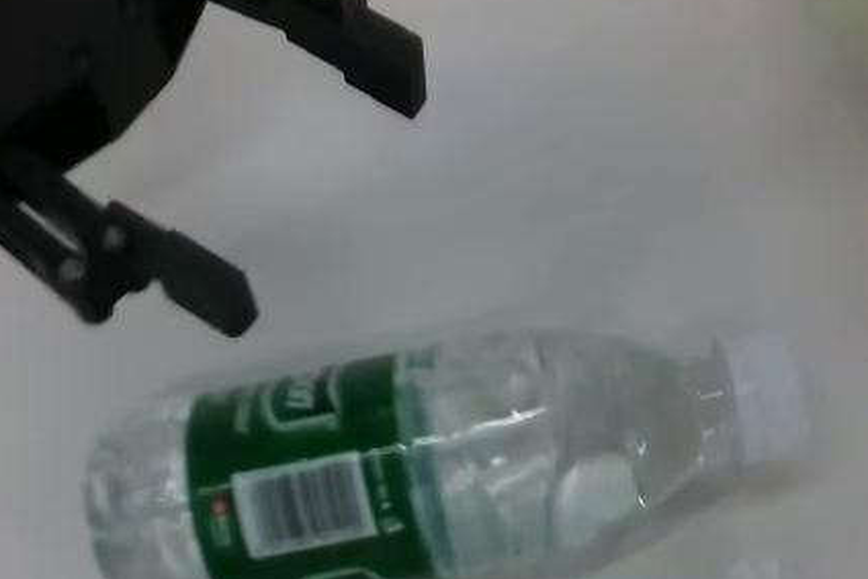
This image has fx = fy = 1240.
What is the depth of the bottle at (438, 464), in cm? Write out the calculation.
Real size ≈ 17.2 cm
Endpoints: (89, 514), (803, 412)
Apparent size = √((803 - 89)² + (514 - 412)²) = 721 px
Distance from the camera = focal length × real size / apparent size = 1240 × 17.2 / 721 = 29.6 cm
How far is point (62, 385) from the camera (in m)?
0.383
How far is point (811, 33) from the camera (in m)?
0.381
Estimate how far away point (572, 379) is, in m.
0.297
